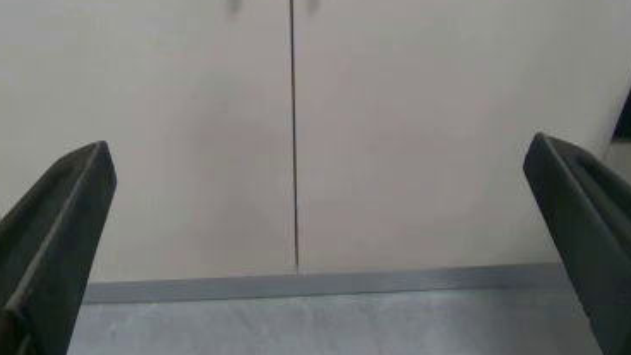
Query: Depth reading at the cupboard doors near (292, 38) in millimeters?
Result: 614
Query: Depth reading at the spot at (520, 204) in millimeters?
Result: 798
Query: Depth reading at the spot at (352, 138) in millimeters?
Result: 704
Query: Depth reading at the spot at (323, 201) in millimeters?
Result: 767
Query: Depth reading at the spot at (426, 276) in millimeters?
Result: 948
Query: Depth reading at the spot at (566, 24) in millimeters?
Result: 631
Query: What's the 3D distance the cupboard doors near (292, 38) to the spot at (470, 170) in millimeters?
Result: 306
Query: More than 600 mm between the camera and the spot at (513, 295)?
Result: yes
